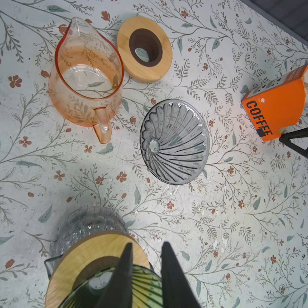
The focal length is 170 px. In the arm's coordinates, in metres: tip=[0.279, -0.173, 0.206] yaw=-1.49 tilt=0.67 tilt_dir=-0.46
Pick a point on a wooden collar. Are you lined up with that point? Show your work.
Wooden collar: pixel (71, 269)
Spot straight below the gripper: (98, 201)
Offset right in the image: about -0.037 m
Offset up in the image: about -0.041 m
Image right, in the arm's axes = (cos(yaw), sin(yaw)) = (cos(-1.49), sin(-1.49)) = (0.081, -0.997)
Image up, in the arm's axes = (-sin(yaw), cos(yaw)) = (0.997, 0.081)
Move = offset right * image right + offset up * image up = -0.037 * (0.081, -0.997) + (-0.041) * (0.997, 0.081) = (-0.044, 0.034) m
Target = tip + move = (0.279, -0.173) + (-0.044, 0.034) = (0.235, -0.139) m
Length of the move = sqrt((-0.044)^2 + 0.034^2) = 0.056 m
Lined up (within 0.02 m)? 0.056 >= 0.02, so no
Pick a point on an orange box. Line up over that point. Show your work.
Orange box: pixel (279, 106)
Spot straight below the gripper: (98, 201)
Offset right in the image: about 0.341 m
Offset up in the image: about 0.163 m
Image right, in the arm's axes = (cos(yaw), sin(yaw)) = (cos(-1.49), sin(-1.49)) = (0.081, -0.997)
Image up, in the arm's axes = (-sin(yaw), cos(yaw)) = (0.997, 0.081)
Move = offset right * image right + offset up * image up = 0.341 * (0.081, -0.997) + 0.163 * (0.997, 0.081) = (0.190, -0.327) m
Target = tip + move = (0.279, -0.173) + (0.190, -0.327) = (0.469, -0.500) m
Length of the move = sqrt(0.190^2 + (-0.327)^2) = 0.378 m
Already lined up (within 0.02 m)? 0.378 >= 0.02, so no
